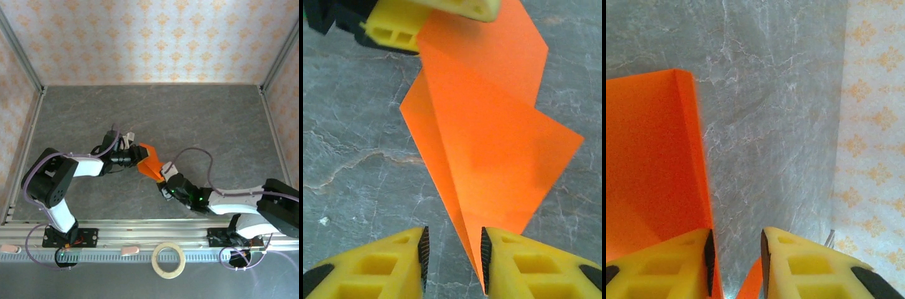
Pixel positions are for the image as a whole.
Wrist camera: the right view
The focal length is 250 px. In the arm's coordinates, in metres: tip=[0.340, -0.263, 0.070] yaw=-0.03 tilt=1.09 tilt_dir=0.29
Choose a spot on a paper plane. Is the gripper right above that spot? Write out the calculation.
Paper plane: at (752, 283)
Going straight down, the gripper lands at: (641, 212)
Gap right in the image ~ 0.120 m
Gap up in the image ~ -0.122 m
Image right, in the arm's axes = (cos(yaw), sin(yaw)) = (cos(-0.03), sin(-0.03)) = (1.000, -0.030)
Image up, in the arm's axes = (-sin(yaw), cos(yaw)) = (0.030, 1.000)
Move = gap right * image right + gap up * image up = 0.120 * (1.000, -0.030) + (-0.122) * (0.030, 1.000) = (0.116, -0.126) m
New position = tip + move = (0.340, -0.263) + (0.116, -0.126) = (0.456, -0.389) m
Distance to move = sqrt(0.116**2 + (-0.126)**2) = 0.171 m
Lined up (within 0.02 m)? 0.171 >= 0.02, so no
